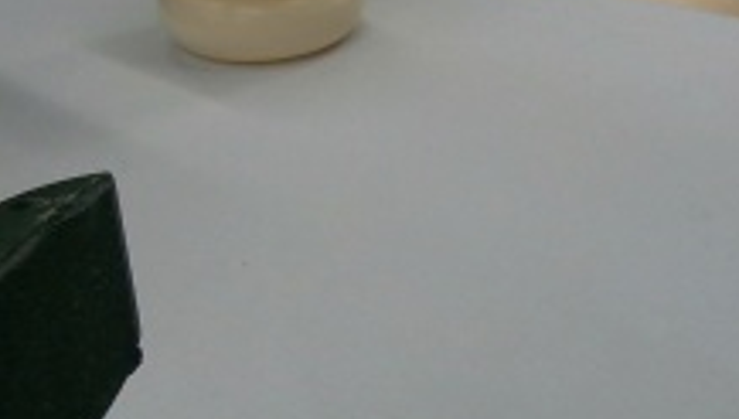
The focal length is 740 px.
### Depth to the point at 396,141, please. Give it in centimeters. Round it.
about 30 centimeters

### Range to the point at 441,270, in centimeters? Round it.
about 23 centimeters

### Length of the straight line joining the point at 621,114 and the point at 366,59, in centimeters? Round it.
about 13 centimeters

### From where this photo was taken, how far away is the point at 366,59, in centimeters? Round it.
about 37 centimeters

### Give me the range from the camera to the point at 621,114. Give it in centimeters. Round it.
about 31 centimeters

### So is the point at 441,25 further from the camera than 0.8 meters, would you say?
no

